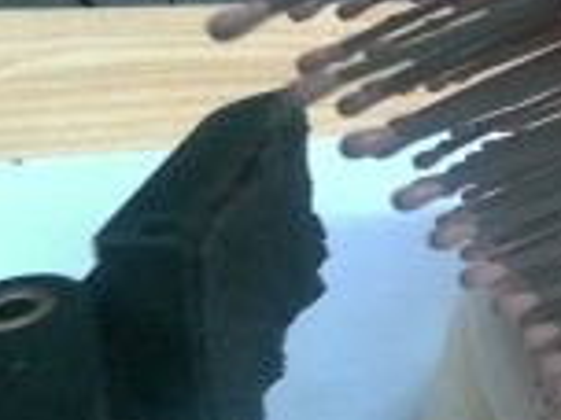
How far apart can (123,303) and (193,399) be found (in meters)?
0.010

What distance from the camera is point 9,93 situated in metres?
0.312

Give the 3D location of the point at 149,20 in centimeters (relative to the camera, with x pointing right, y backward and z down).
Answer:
(-5.1, -34.1, -7.8)

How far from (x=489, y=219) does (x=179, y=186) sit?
31 mm

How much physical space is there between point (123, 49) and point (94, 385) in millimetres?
280

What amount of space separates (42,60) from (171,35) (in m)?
0.048

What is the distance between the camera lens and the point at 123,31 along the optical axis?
1.102 ft

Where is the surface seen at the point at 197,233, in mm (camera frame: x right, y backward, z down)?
(-7, -74, 2)

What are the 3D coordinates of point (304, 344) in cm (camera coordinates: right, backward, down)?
(0.8, -22.8, 3.6)

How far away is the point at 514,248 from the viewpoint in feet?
0.224

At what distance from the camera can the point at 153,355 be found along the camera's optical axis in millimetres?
76

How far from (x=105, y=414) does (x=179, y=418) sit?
1.7cm

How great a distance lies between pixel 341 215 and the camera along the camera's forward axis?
0.255 m

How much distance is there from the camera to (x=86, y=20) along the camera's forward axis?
34.0cm

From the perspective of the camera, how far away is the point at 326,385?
0.724 ft

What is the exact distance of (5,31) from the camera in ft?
1.094

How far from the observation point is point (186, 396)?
0.076 metres

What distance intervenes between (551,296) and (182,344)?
0.032 m
